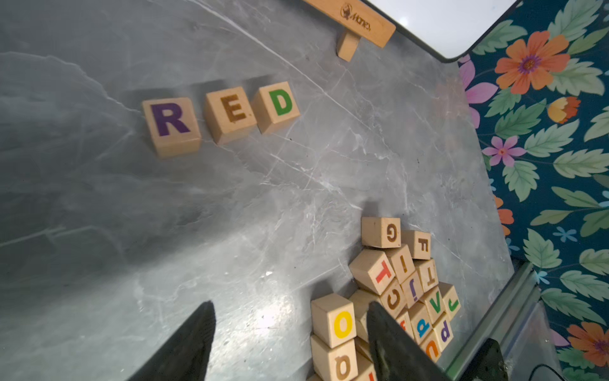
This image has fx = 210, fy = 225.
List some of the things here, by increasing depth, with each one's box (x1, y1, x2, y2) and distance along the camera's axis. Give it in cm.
1. wooden letter block: [142, 98, 201, 158]; 14.2 cm
2. wooden letter block: [204, 87, 257, 145]; 16.0 cm
3. wooden letter block: [251, 82, 300, 134]; 17.9 cm
4. wooden letter block: [311, 335, 358, 381]; 18.1 cm
5. wooden letter block: [311, 293, 356, 348]; 18.3 cm
6. wooden letter block: [349, 249, 395, 295]; 20.9 cm
7. wooden letter block: [349, 290, 381, 342]; 21.7 cm
8. wooden letter block: [361, 217, 402, 248]; 22.0 cm
9. wooden letter block: [384, 245, 416, 284]; 22.8 cm
10. wooden letter block: [401, 271, 424, 309]; 23.3 cm
11. wooden letter block: [401, 230, 431, 260]; 24.3 cm
12. wooden letter block: [413, 259, 439, 292]; 24.6 cm
13. wooden letter block: [419, 286, 445, 323]; 24.7 cm
14. wooden letter block: [337, 29, 360, 62]; 24.8 cm
15. wooden letter block: [433, 313, 453, 351]; 25.0 cm
16. wooden letter block: [438, 282, 461, 321]; 26.4 cm

